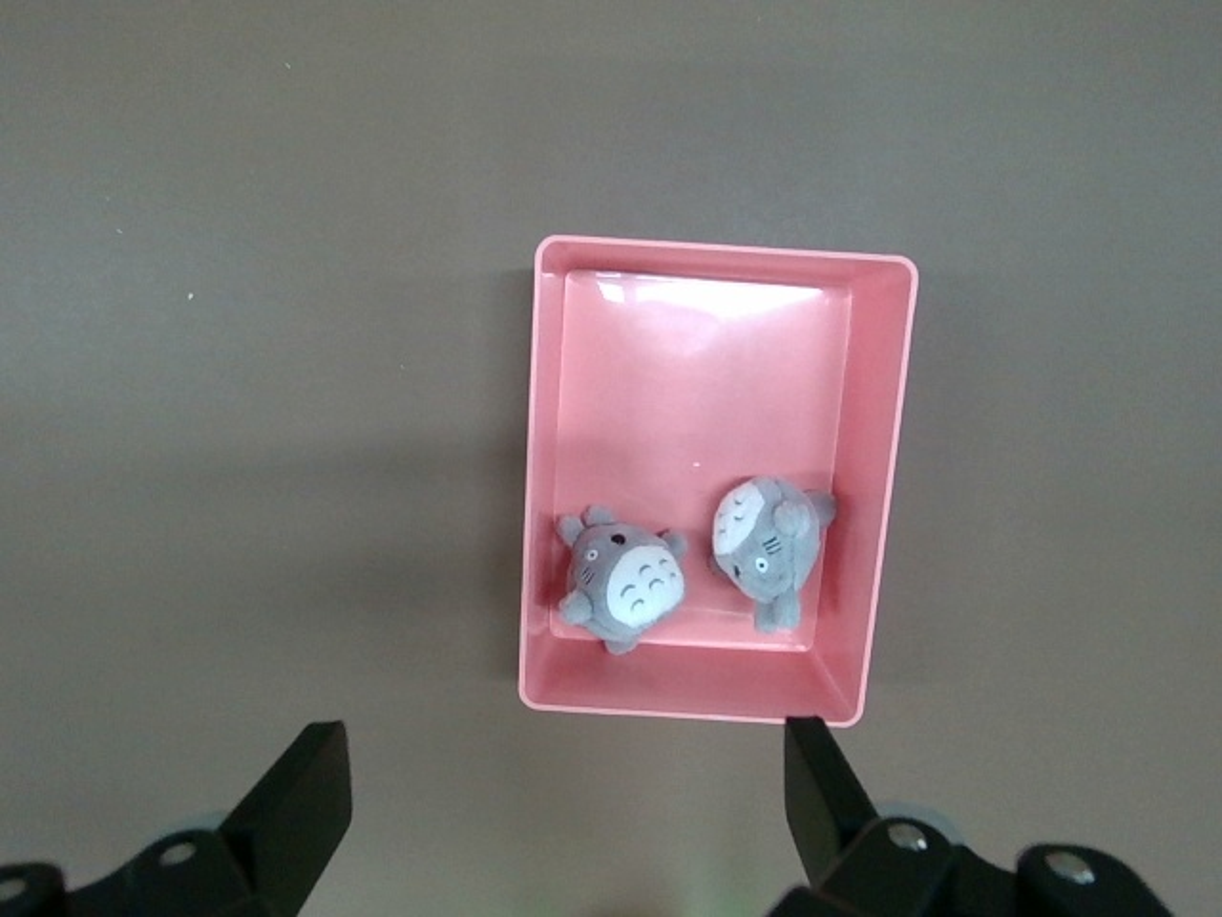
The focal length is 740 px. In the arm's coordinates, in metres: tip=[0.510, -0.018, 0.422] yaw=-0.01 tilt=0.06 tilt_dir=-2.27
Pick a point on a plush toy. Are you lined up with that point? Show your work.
Plush toy: at (625, 577)
Going straight down, the gripper lands at: (617, 449)
Gap right in the image ≈ 0.007 m
Gap up in the image ≈ -0.082 m
Image right, in the arm's axes = (cos(yaw), sin(yaw)) = (cos(-0.01), sin(-0.01)) = (1.000, -0.010)
Image up, in the arm's axes = (-sin(yaw), cos(yaw)) = (0.010, 1.000)
Move = gap right × image right + gap up × image up = 0.007 × (1.000, -0.010) + (-0.082) × (0.010, 1.000) = (0.006, -0.082) m
New position = tip + move = (0.510, -0.018) + (0.006, -0.082) = (0.516, -0.100) m
Distance to move = √(0.006² + (-0.082)²) = 0.082 m
Lined up (within 0.02 m)? 0.082 ≥ 0.02, so no
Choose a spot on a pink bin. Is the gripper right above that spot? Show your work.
Pink bin: at (697, 367)
Going straight down, the gripper lands at: (617, 449)
Gap right in the image ≈ 0.063 m
Gap up in the image ≈ 0.064 m
Image right, in the arm's axes = (cos(yaw), sin(yaw)) = (cos(-0.01), sin(-0.01)) = (1.000, -0.010)
Image up, in the arm's axes = (-sin(yaw), cos(yaw)) = (0.010, 1.000)
Move = gap right × image right + gap up × image up = 0.063 × (1.000, -0.010) + 0.064 × (0.010, 1.000) = (0.064, 0.063) m
New position = tip + move = (0.510, -0.018) + (0.064, 0.063) = (0.574, 0.045) m
Distance to move = √(0.064² + 0.063²) = 0.090 m
Lined up (within 0.02 m)? 0.090 ≥ 0.02, so no
